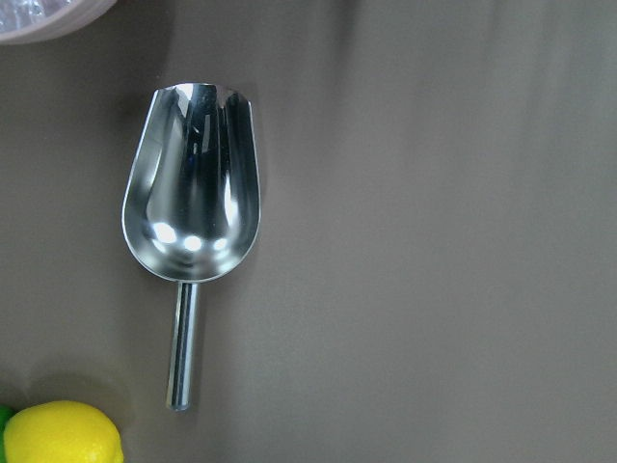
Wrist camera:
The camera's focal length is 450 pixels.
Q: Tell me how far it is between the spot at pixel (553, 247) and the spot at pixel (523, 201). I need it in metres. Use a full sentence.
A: The vector from the spot at pixel (553, 247) to the spot at pixel (523, 201) has a length of 0.048 m.
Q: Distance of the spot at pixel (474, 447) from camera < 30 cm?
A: No.
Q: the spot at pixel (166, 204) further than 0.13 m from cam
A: Yes.
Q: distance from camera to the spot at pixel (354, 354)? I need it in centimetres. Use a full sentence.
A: The range from the camera to the spot at pixel (354, 354) is 38.5 cm.
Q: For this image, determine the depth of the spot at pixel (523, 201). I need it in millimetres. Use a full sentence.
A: The distance from the camera to the spot at pixel (523, 201) is 366 mm.
